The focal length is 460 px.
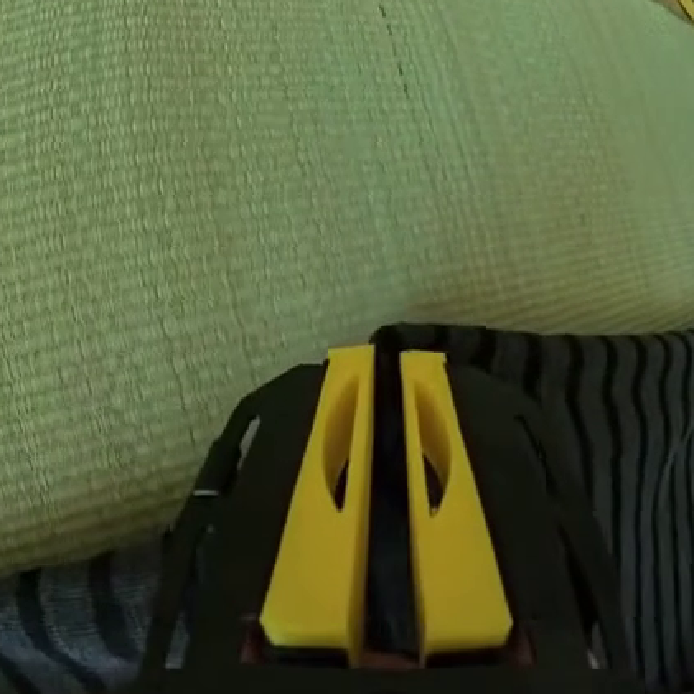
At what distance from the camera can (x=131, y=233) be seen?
0.615 feet

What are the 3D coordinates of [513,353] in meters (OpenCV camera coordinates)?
(0.088, 0.003, 0.234)

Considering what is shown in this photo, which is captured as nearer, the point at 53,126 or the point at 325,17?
the point at 53,126

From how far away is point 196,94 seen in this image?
0.662ft

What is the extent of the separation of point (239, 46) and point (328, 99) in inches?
2.21

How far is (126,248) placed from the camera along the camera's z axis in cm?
18.7

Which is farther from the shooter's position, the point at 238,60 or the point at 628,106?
the point at 628,106

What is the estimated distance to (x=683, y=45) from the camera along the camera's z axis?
1.486 feet

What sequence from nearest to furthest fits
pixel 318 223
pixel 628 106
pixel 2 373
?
pixel 2 373 < pixel 318 223 < pixel 628 106

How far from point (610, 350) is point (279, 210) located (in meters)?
0.216

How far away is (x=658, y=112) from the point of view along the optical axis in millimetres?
386

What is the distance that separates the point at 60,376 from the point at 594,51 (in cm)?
48.4

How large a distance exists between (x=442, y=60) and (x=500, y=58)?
0.192ft

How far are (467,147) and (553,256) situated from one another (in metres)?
0.094

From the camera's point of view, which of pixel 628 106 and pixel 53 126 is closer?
pixel 53 126

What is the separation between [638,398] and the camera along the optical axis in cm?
26.7

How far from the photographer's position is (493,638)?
58 mm

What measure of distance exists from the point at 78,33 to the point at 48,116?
49mm

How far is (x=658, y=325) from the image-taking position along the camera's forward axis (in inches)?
13.54

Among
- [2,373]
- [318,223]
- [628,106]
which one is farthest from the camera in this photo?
[628,106]

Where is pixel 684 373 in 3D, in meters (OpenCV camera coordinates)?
(0.257, 0.018, 0.293)

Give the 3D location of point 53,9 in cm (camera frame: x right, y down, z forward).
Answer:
(-15.2, -17.1, 17.1)

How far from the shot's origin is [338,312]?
0.225m
